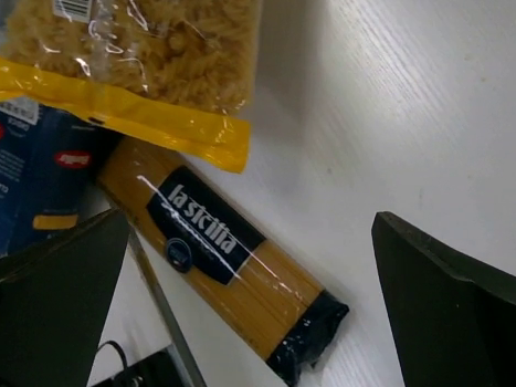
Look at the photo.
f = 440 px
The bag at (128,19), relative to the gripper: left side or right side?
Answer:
Left
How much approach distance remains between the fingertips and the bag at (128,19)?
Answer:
Roughly 145 mm
